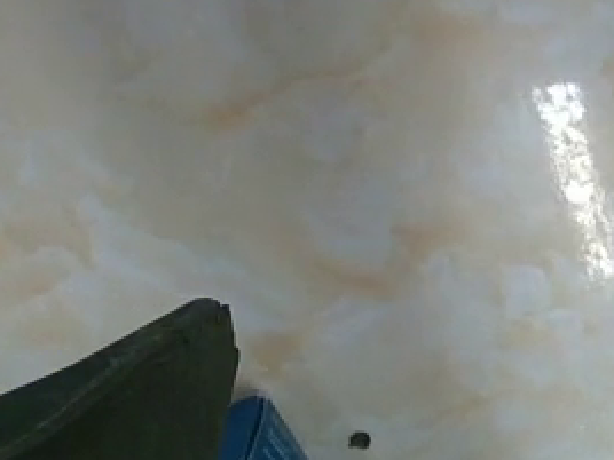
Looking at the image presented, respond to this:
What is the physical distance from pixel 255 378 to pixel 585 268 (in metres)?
0.100

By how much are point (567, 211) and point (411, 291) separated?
0.048 m

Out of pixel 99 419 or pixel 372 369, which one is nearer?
pixel 99 419

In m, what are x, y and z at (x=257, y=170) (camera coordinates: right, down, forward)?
(-0.012, -0.015, 0.237)

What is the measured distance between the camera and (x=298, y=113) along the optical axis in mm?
228

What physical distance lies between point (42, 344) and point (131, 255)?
4.1 centimetres

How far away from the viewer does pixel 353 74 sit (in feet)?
0.727

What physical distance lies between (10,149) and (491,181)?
0.402 feet

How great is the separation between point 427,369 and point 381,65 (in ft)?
0.299

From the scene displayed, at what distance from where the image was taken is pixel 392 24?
214mm

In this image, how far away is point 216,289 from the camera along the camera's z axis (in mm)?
255

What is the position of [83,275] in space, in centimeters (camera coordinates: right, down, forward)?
(-5.9, 1.2, 25.8)

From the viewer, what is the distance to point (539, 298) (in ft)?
0.795

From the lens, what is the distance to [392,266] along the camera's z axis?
9.61 inches

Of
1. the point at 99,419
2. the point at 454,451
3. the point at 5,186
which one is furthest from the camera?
the point at 454,451

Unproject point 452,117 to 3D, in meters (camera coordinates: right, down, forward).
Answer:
(0.037, -0.028, 0.223)

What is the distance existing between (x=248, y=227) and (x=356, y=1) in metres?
0.068

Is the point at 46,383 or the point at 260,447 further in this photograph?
the point at 260,447

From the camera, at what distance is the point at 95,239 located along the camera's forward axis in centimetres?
25.2

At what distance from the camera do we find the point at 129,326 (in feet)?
0.866

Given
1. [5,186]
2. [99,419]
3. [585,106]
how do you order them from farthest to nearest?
[5,186] → [585,106] → [99,419]

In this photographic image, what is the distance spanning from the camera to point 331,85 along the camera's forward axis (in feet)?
0.734

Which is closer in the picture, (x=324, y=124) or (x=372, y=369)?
(x=324, y=124)
